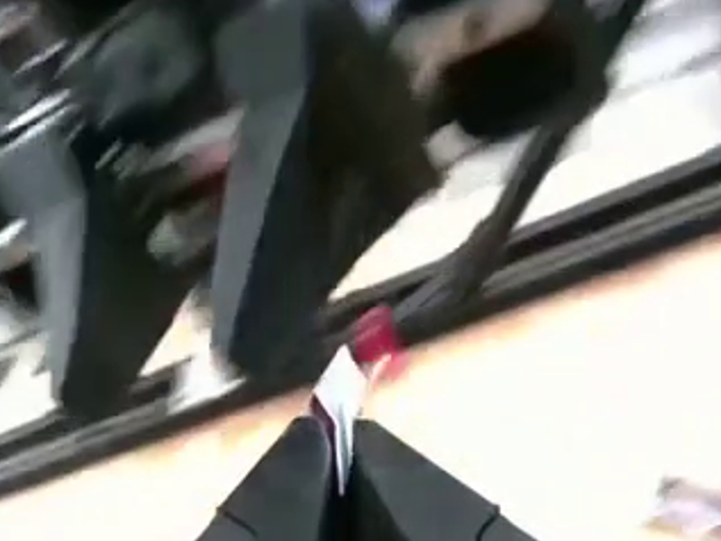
In this photo, of the surface at 308,498 and the surface at 28,485, the one closer to the camera is the surface at 308,498.
In this photo, of the surface at 105,437 and the surface at 576,405, the one closer to the camera is the surface at 576,405.
In this photo, of the surface at 235,446 and the surface at 303,280, the one closer to the camera is the surface at 303,280.
The surface at 271,430 has a depth from the camera of 51.6 cm.
The straight-line distance between the surface at 308,498 and the surface at 576,405 is 38.2 cm.
